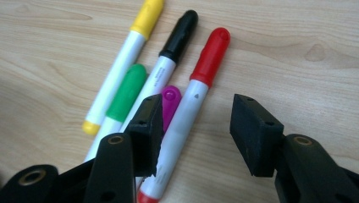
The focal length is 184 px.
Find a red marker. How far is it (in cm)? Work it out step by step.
Pixel: (199, 85)
Endpoints: (175, 113), (194, 121)
Apparent size = √((194 - 175)² + (121 - 113)²) = 21 px
Actual size ≈ 1.4 cm
Distance = focal length × actual size / apparent size = 184 × 1.4 / 21 = 12.3 cm
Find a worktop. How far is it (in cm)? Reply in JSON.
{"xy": [296, 38], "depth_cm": 13.5}
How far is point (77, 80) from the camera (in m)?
0.17
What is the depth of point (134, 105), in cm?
13.4
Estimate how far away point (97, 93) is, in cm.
14.5
